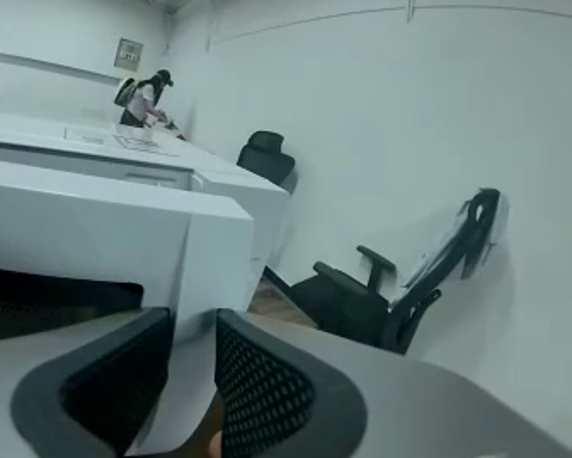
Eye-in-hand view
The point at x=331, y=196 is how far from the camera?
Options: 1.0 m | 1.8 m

1.8 m

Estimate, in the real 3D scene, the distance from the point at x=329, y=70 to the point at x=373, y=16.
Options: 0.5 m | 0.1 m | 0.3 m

0.5 m

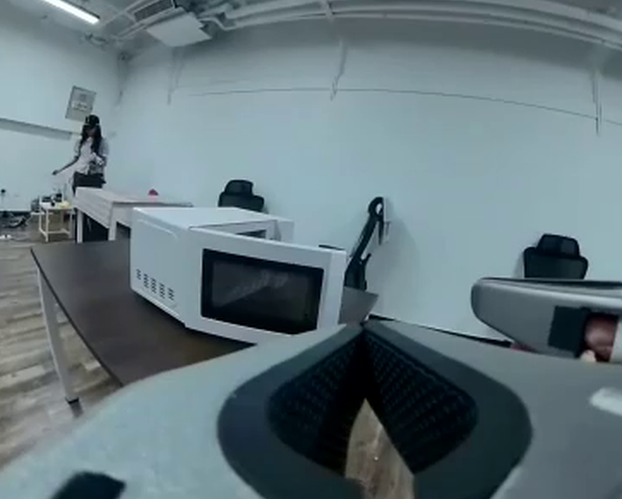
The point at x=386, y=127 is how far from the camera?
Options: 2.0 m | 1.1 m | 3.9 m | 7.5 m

2.0 m

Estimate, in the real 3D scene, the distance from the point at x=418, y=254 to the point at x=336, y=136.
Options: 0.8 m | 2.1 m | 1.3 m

1.3 m

